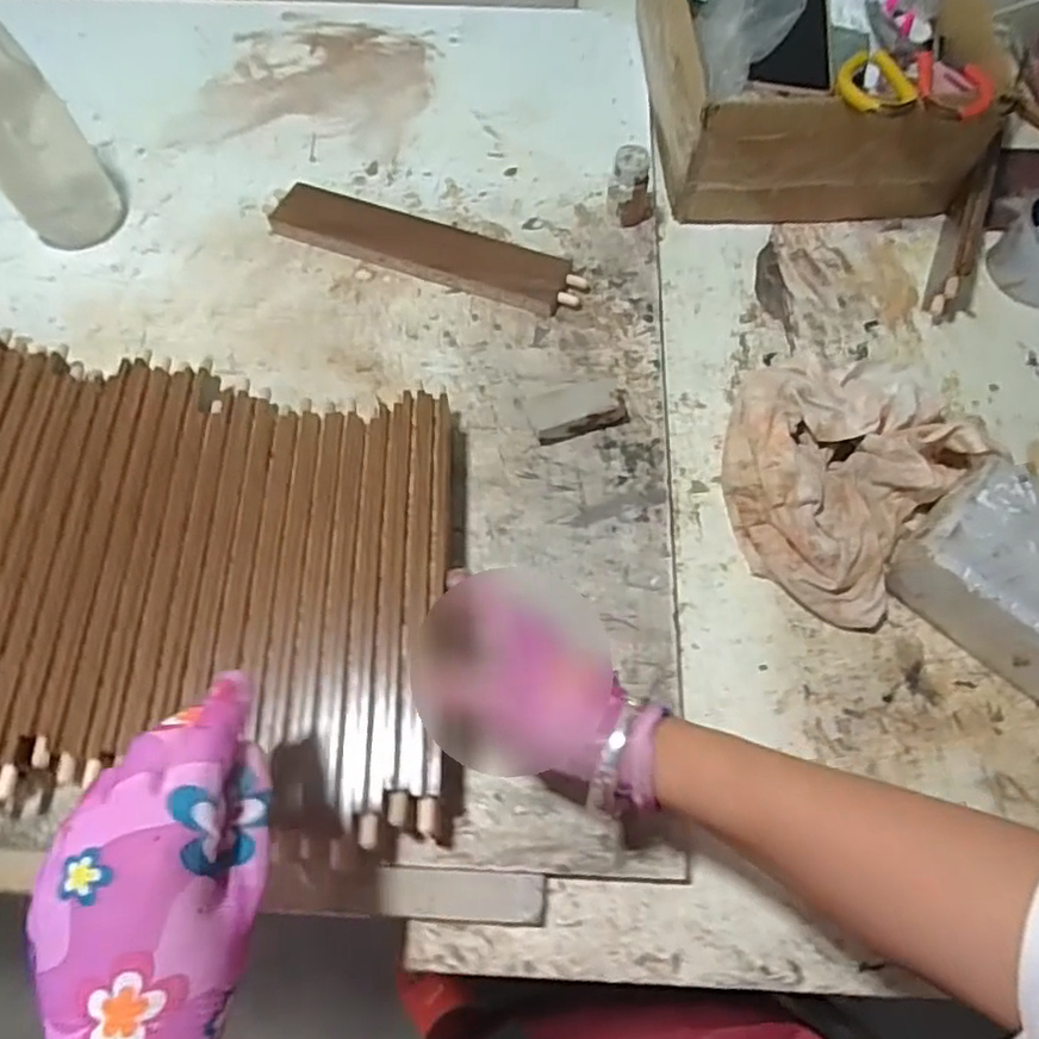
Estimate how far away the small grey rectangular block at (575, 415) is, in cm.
53.4
